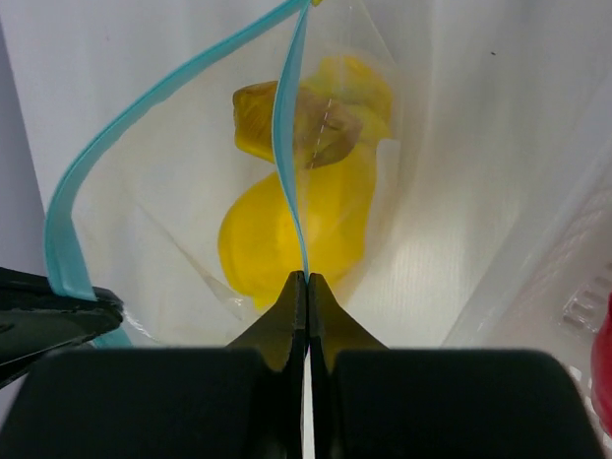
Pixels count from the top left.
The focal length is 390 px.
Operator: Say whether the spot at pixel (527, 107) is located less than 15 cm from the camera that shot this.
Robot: no
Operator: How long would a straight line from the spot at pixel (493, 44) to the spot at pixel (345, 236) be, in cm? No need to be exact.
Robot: 13 cm
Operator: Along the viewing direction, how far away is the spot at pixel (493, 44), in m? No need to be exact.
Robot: 0.21 m
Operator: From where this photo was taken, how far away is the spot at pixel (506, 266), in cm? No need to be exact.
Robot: 23 cm
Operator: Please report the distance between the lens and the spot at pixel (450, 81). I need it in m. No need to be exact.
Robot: 0.22 m
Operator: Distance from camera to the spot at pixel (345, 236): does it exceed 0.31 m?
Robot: no
